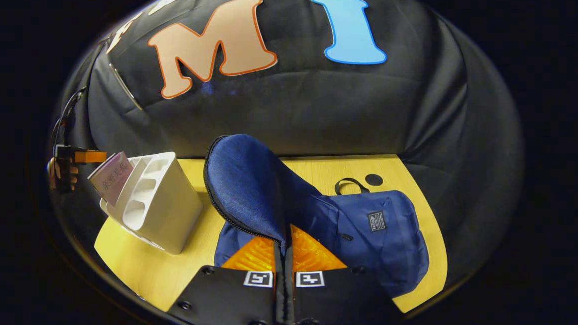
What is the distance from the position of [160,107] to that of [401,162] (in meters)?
0.88

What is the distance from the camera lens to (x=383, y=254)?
205 mm

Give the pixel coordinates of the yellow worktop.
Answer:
(132, 261)

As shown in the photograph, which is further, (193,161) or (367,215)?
(193,161)

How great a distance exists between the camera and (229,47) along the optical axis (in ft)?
0.87

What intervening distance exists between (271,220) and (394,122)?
1.555 ft

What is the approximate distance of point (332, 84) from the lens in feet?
1.10

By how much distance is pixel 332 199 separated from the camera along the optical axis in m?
0.33

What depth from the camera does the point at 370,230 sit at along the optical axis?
254 mm

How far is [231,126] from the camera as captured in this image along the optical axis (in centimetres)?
44.8

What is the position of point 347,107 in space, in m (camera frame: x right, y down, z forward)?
(0.155, -0.165, 0.377)

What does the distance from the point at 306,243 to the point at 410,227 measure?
0.28 metres

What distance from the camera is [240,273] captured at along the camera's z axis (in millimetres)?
64

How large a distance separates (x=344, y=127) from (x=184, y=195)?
0.48 m

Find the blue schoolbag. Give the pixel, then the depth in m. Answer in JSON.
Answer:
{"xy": [376, 236], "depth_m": 0.241}

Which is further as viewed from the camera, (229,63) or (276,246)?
(229,63)

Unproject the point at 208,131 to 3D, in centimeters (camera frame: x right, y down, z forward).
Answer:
(-26.4, -11.6, 46.4)

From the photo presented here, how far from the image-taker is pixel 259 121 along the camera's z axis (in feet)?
1.42

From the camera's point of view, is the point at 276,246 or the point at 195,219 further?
the point at 195,219
